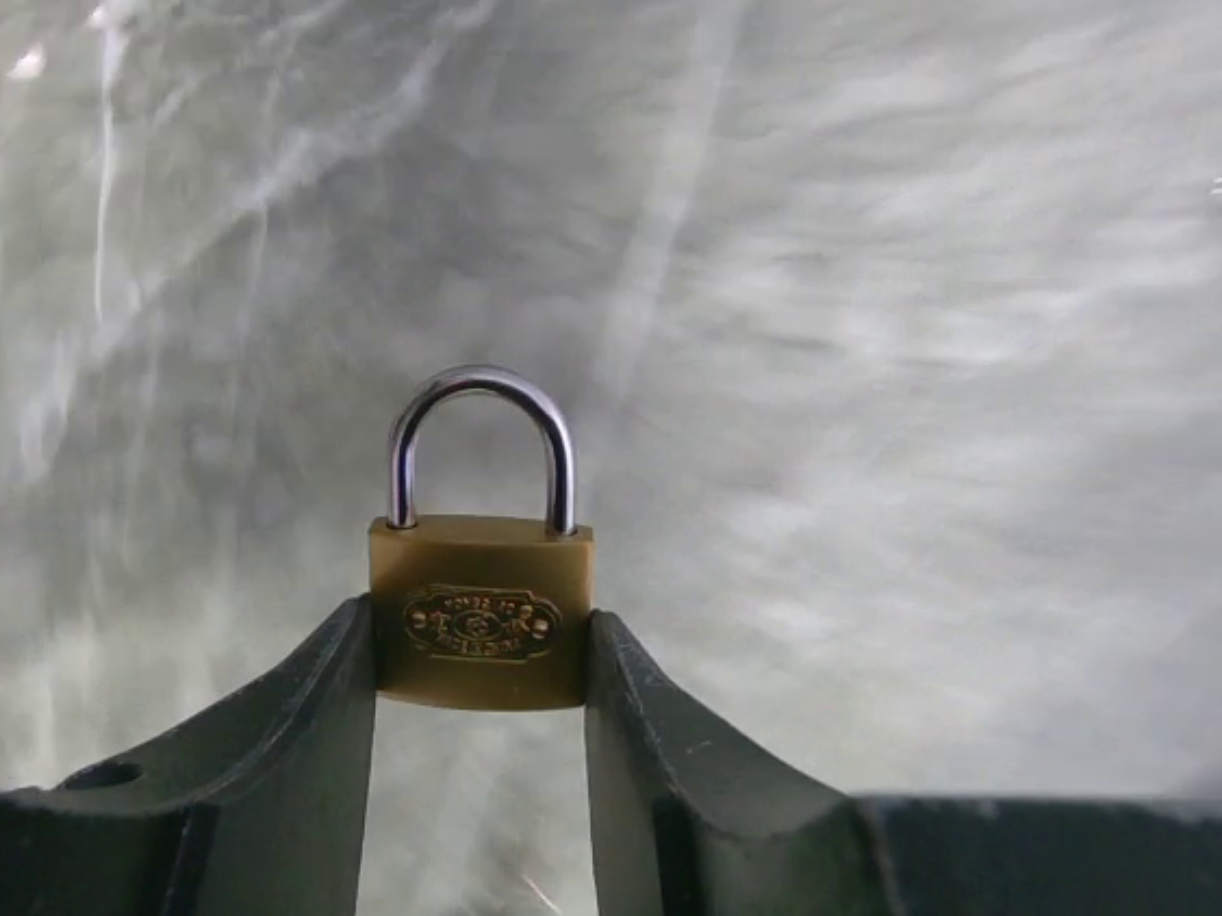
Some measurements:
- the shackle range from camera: 13 centimeters
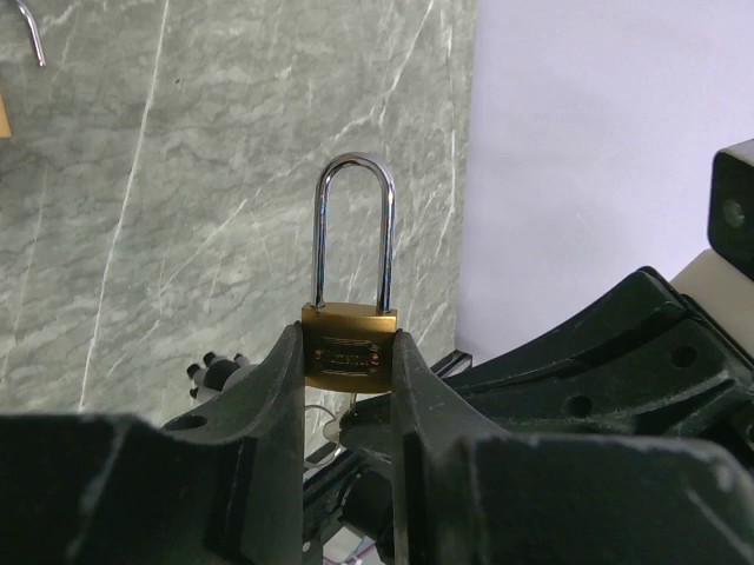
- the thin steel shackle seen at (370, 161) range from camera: 13 centimeters
